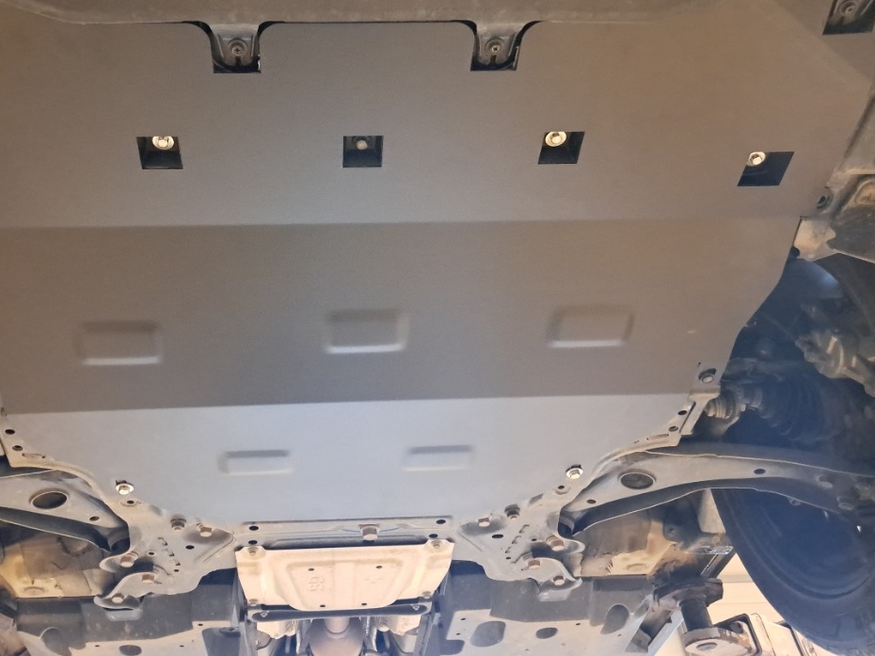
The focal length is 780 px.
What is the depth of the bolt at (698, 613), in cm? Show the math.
Opposite edges: (691, 598), (699, 629)
Actual span ~ 6.4 cm
Span in pixels = sqrt((699 - 691)**2 + (629 - 598)**2) = 32 px
Distance = focal length * actual span / span in pixels = 780 * 6.4 / 32 = 156.0 cm
